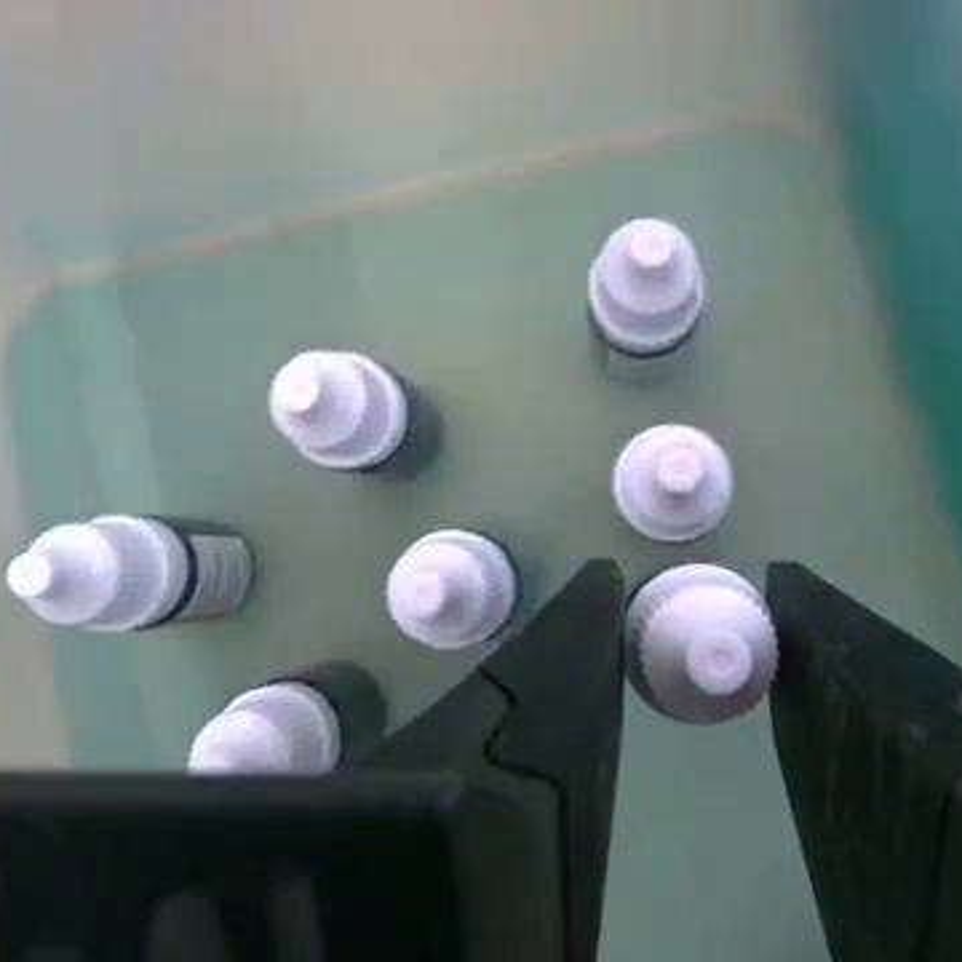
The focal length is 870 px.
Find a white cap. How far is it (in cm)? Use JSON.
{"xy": [338, 402], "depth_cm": 11.8}
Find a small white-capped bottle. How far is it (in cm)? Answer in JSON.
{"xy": [118, 573], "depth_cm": 12.0}
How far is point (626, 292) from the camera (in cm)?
12.1
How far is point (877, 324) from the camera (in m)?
0.156
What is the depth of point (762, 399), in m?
0.156
